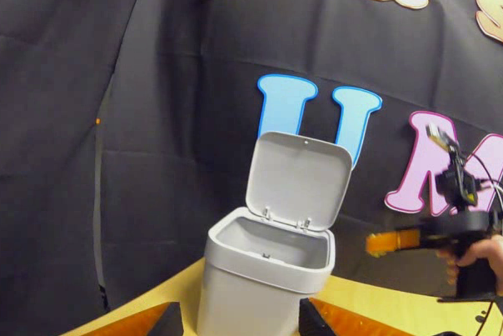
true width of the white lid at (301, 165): 19.4 centimeters
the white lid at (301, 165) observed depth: 50.4 centimeters
